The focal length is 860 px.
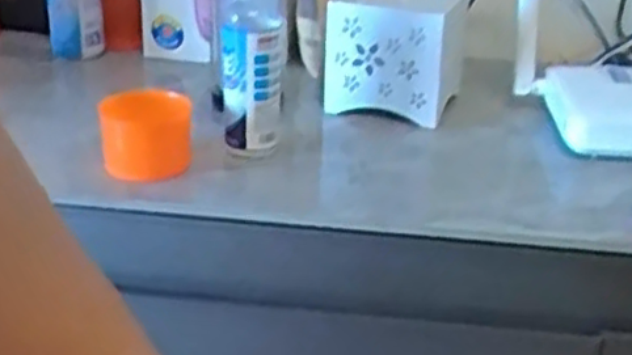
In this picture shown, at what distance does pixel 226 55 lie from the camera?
25.13 inches

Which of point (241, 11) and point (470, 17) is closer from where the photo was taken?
point (241, 11)

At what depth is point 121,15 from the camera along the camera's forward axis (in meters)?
0.88

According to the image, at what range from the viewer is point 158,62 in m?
0.86

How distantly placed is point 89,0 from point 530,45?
0.42m

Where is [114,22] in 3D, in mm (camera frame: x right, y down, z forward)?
(-205, -158, 885)

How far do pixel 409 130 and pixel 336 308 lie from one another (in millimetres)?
169

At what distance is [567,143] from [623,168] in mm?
51

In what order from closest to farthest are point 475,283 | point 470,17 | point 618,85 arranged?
point 475,283 < point 618,85 < point 470,17

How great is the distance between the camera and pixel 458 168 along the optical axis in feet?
2.71

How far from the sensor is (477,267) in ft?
1.99

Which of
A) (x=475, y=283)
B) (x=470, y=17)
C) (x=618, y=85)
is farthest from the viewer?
(x=470, y=17)

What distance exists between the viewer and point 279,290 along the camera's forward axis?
67.4cm

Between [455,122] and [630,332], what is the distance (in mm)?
287

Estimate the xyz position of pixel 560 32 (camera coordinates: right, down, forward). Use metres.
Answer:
(0.238, -0.142, 0.836)

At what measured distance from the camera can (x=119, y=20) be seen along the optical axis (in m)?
0.88

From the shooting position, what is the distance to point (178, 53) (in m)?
0.84

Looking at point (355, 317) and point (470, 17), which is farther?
point (470, 17)

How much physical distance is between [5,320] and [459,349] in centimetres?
43.9

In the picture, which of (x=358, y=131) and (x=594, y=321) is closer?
(x=594, y=321)

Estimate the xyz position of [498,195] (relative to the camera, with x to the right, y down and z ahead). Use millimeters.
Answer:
(164, 16, 772)

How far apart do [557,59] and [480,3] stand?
0.428 ft

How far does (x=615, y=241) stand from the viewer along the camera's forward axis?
577mm
